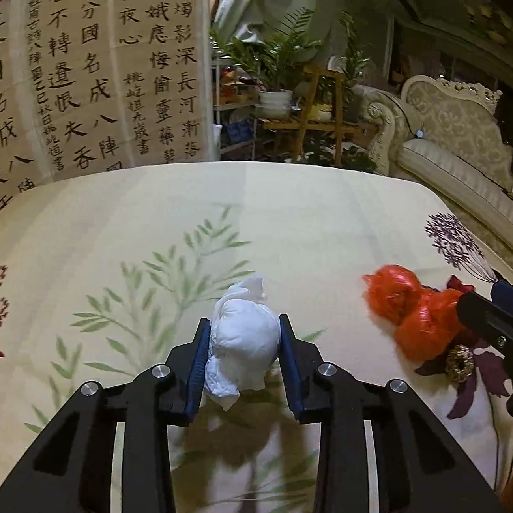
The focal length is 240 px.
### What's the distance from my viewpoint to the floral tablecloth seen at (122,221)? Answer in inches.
It's 8.9 inches away.

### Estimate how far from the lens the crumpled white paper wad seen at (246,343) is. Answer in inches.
3.5 inches.

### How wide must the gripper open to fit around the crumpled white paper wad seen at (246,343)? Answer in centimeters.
2.8 centimeters wide.

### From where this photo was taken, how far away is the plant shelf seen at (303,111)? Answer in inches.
That's 35.6 inches.

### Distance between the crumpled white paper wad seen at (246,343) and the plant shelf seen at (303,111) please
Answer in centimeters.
It comes to 112.1 centimeters.

